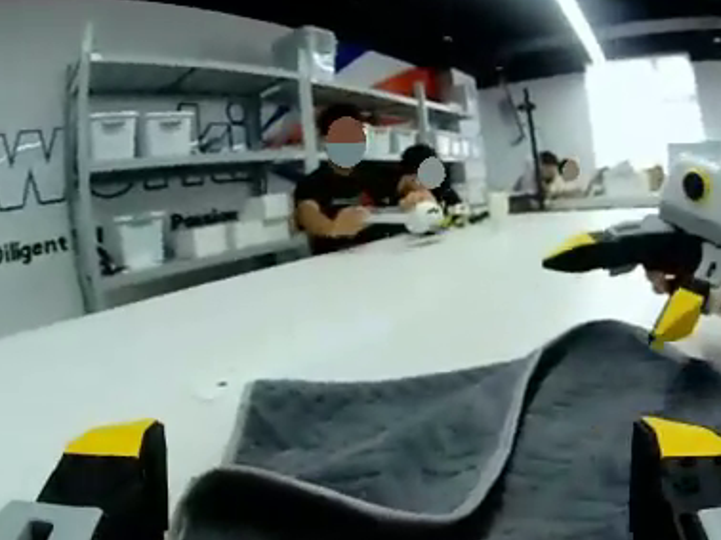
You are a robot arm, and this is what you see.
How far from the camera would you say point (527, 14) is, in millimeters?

~3605 millimeters.

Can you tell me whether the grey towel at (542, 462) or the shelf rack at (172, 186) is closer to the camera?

The grey towel.

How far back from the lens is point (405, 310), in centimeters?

~58.3 centimeters.

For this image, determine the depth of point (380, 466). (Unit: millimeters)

~195 millimeters.

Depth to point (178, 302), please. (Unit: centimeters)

~80.7 centimeters.

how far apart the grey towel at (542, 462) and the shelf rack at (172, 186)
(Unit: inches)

~111.9 inches.

